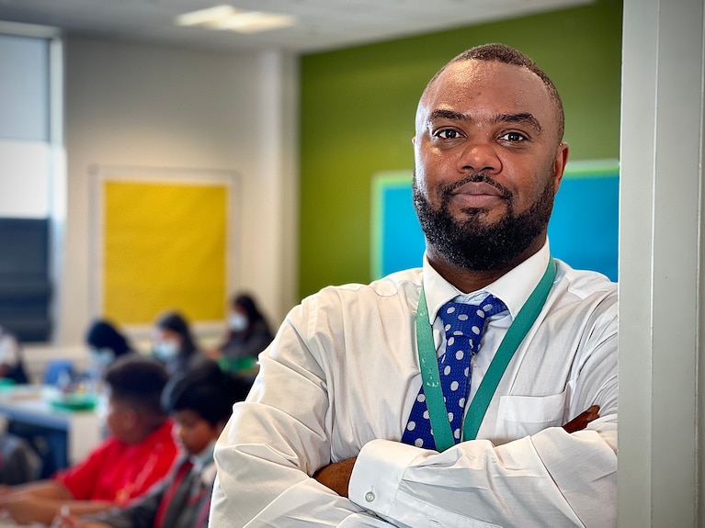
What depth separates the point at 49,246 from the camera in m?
7.99

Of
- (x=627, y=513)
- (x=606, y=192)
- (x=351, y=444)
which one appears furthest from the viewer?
(x=606, y=192)

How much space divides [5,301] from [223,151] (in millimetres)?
2318

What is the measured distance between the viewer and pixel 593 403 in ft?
4.86

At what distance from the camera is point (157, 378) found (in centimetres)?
380

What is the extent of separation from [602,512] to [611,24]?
18.0ft

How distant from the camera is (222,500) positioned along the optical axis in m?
1.55

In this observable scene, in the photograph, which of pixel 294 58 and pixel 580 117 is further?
pixel 294 58

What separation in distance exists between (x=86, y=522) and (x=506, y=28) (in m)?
5.01

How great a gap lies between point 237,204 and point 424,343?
736 centimetres

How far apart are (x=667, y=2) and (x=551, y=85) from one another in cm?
52

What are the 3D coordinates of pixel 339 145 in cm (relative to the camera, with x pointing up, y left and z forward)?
(102, 11, 835)

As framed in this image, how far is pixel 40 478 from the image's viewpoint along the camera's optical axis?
5198mm

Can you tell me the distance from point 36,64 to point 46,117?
43 cm

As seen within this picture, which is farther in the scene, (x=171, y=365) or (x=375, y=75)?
(x=375, y=75)

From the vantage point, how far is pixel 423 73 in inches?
300

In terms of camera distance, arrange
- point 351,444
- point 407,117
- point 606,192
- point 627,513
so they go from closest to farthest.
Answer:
1. point 627,513
2. point 351,444
3. point 606,192
4. point 407,117

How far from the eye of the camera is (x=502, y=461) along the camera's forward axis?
138 cm

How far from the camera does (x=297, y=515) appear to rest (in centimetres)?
148

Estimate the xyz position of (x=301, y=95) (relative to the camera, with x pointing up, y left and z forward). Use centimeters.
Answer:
(152, 46, 872)

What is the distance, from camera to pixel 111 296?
8140 millimetres

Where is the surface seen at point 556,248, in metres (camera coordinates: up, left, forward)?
(0.11, -1.38, 6.57)

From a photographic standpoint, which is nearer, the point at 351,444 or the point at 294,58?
the point at 351,444
